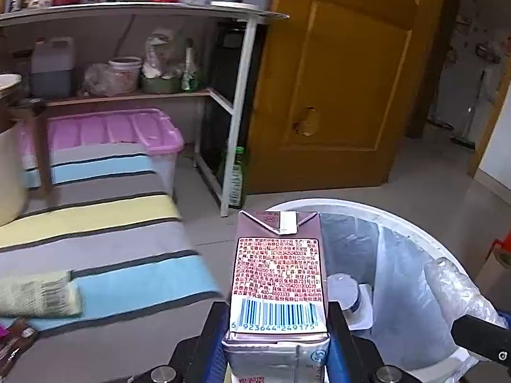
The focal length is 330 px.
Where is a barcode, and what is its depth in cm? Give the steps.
Pixel: (259, 315)
Endpoints: (240, 314), (317, 319)
Apparent size = sqrt((317 - 240)^2 + (319 - 314)^2) = 77 px
Physical size ≈ 2.5 cm
Distance from the camera = focal length * physical size / apparent size = 330 * 2.5 / 77 = 10.7 cm
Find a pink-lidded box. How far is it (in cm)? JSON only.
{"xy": [276, 342], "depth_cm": 9.9}
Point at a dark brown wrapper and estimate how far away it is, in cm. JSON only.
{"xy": [11, 345], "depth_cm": 15.6}
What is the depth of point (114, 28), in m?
1.002
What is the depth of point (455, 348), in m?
0.258
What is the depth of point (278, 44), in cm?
104.4
